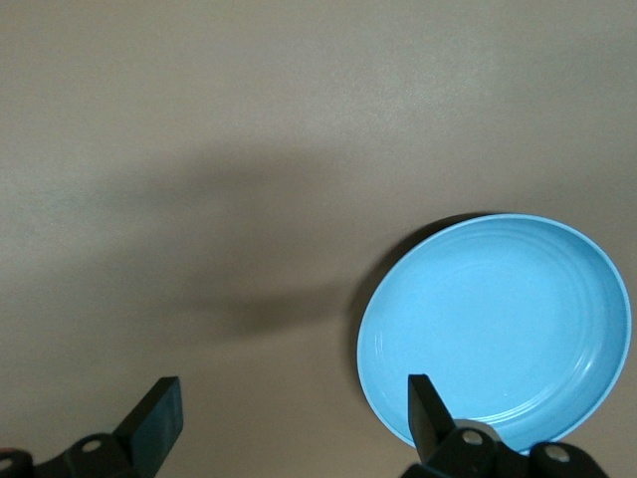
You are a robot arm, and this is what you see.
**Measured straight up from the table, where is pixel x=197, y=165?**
about 0 millimeters

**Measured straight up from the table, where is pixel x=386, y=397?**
about 15 millimeters

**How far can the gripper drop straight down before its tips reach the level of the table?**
about 125 millimeters

